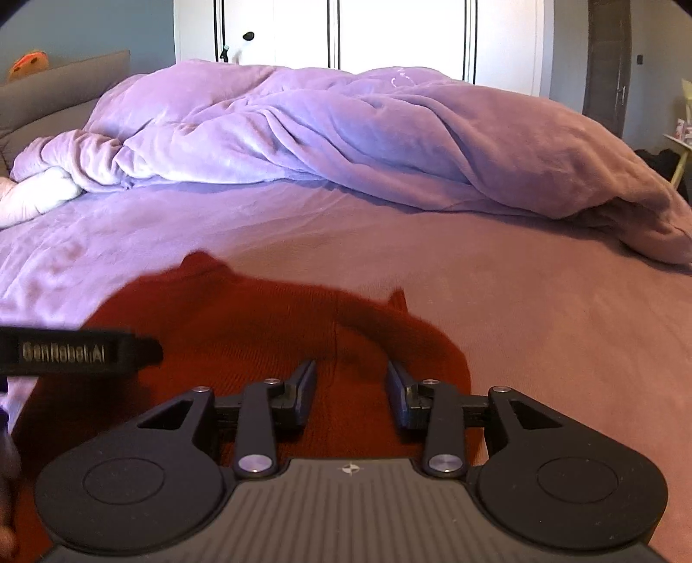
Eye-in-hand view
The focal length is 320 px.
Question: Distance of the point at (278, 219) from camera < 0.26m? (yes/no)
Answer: No.

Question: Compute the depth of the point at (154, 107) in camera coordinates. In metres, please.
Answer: About 0.633m.

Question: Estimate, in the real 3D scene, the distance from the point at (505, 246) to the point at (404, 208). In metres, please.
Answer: About 0.131m.

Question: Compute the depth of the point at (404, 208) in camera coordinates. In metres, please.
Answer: About 0.368m.

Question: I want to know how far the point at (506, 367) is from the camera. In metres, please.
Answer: About 0.176m.

